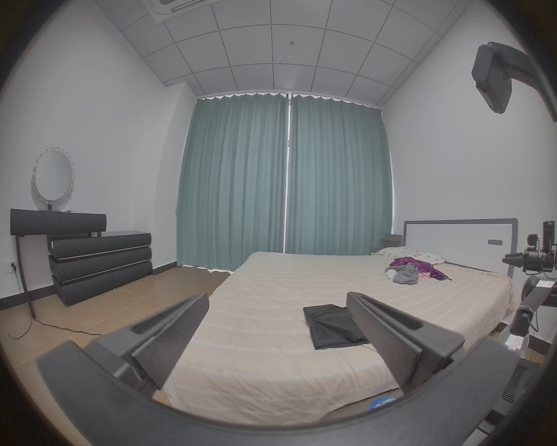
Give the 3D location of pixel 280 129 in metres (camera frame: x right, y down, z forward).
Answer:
(0.038, -1.380, 2.001)

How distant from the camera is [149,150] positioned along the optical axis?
5.137ft

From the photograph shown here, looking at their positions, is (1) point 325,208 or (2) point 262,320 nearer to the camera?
(2) point 262,320

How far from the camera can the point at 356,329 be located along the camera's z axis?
1.215 feet

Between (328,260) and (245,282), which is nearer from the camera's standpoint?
(245,282)

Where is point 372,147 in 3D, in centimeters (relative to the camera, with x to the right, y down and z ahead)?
(148.3, -118.3, 197.9)

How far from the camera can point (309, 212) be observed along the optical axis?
200.1cm

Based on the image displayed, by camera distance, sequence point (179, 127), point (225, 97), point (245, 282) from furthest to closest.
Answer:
point (225, 97)
point (179, 127)
point (245, 282)

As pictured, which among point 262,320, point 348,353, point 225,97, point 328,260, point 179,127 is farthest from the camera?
point 225,97

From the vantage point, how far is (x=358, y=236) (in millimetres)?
2001

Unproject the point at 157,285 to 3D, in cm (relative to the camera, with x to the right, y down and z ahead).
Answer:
(-132.1, 68.4, 130.7)

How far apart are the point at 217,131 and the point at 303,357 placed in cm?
267.7

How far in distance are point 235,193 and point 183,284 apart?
1334 millimetres

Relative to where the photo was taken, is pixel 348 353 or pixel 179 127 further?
pixel 179 127

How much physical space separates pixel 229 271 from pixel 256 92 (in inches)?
113.88

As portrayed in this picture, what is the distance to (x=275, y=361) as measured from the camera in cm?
28.5

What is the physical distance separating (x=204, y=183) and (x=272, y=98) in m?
1.729

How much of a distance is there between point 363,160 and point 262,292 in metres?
2.276

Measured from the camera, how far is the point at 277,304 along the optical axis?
566 millimetres

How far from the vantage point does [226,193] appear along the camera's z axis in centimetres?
203.5

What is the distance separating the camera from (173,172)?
187.3 centimetres

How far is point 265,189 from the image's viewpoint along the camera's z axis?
201.8 centimetres

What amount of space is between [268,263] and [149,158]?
2090mm
